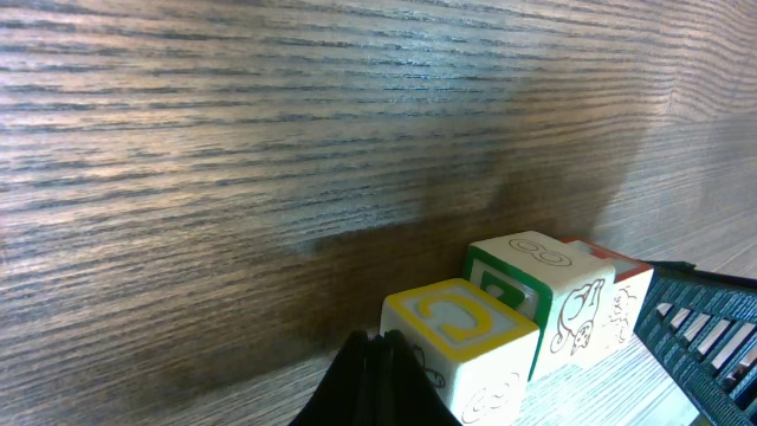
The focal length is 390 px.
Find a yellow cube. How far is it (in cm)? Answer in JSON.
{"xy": [460, 343], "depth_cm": 8.3}
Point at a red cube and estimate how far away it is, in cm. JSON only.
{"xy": [616, 290], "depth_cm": 11.2}
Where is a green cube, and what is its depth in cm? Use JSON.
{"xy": [534, 278], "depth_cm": 9.7}
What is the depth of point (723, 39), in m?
0.17
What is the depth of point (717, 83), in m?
0.19
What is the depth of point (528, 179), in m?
0.13
